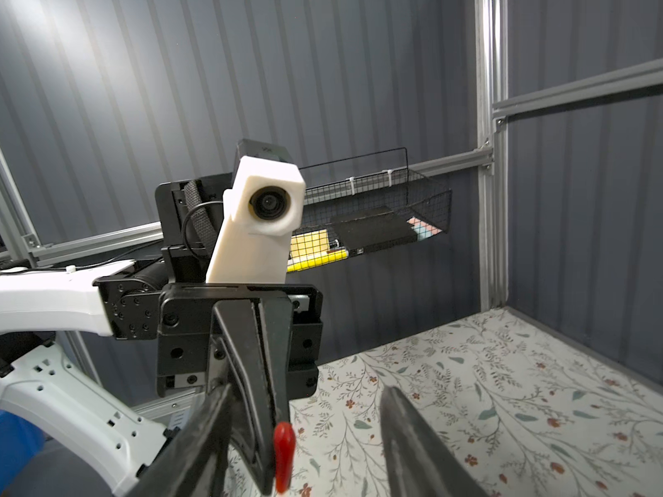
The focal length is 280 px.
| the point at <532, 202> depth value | 65 centimeters |
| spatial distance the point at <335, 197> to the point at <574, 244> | 48 centimeters |
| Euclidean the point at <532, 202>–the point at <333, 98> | 49 centimeters |
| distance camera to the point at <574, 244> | 59 centimeters |
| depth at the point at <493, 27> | 61 centimeters |
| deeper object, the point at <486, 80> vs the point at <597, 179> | the point at <486, 80> |
